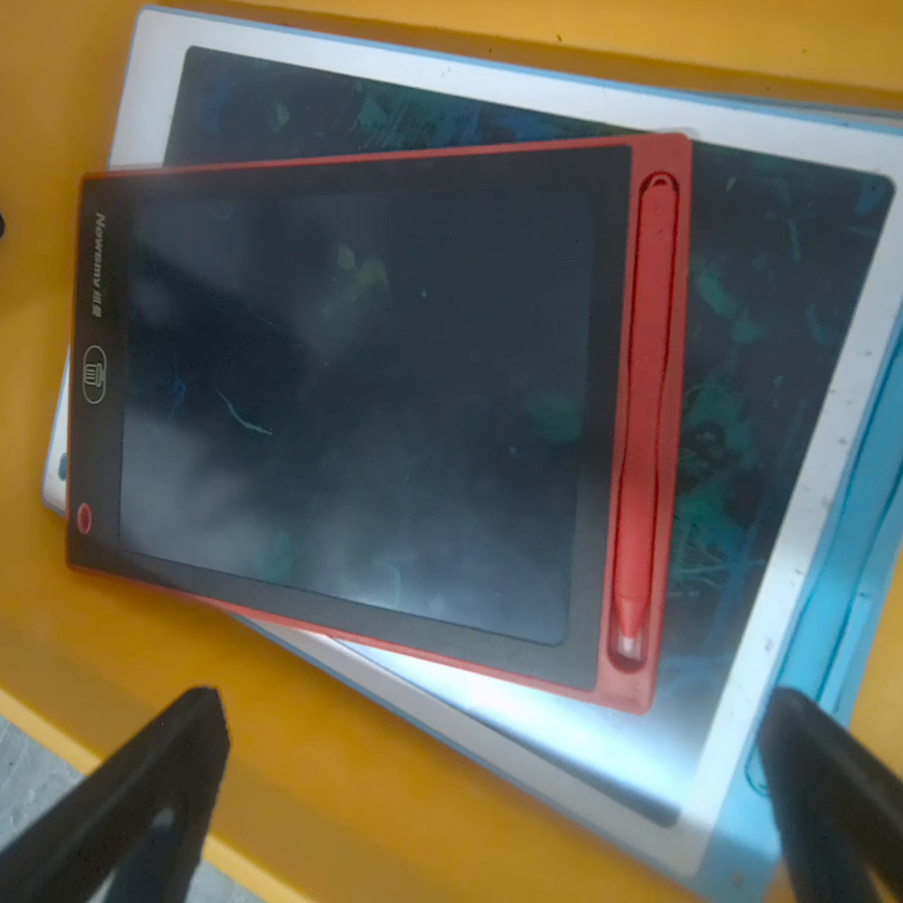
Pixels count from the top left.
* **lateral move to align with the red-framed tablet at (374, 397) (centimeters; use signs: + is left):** 4.0
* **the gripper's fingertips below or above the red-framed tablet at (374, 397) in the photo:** below
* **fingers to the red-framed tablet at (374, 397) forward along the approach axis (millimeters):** 92
